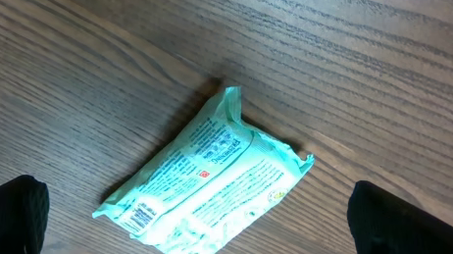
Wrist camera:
Side offset from my fingertips to the green packet near (224, 174)? Use a full sentence.

I need to move sideways to line up with the green packet near (224, 174), and the move is 1.7 cm right.

What distance along the pointing axis separates the jaws from the green packet near (224, 174)? Use a full sentence.

The forward distance from the fingertips along the approach axis to the green packet near (224, 174) is 6.8 cm.

